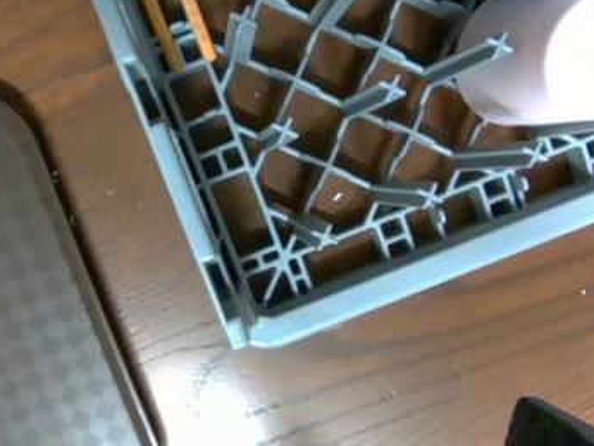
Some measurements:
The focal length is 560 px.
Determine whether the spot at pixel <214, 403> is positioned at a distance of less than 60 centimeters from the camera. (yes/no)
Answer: yes
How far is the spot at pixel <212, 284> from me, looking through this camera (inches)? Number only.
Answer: 10.7
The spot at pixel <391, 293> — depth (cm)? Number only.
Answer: 34.7
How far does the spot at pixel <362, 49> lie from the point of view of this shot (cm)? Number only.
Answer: 35.0
